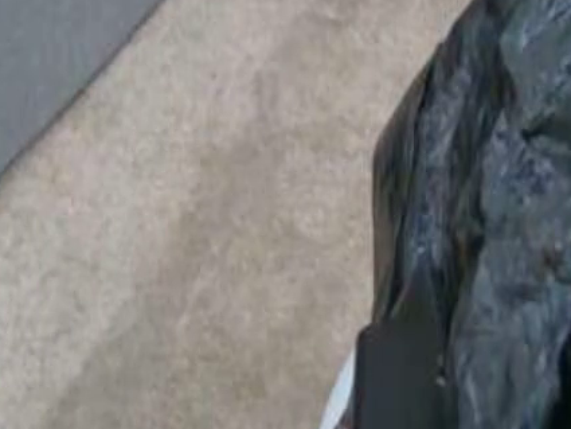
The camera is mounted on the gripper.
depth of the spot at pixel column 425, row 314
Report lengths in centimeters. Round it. It's 11 centimeters away.
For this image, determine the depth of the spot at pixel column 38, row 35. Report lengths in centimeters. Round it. About 56 centimeters from the camera.
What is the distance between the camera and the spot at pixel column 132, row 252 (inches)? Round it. I'd say 21 inches.
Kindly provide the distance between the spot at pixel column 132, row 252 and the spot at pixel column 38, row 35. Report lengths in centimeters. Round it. roughly 15 centimeters
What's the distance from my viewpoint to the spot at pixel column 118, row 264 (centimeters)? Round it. About 53 centimeters from the camera.
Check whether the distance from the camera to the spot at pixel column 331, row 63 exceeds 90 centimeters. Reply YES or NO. NO
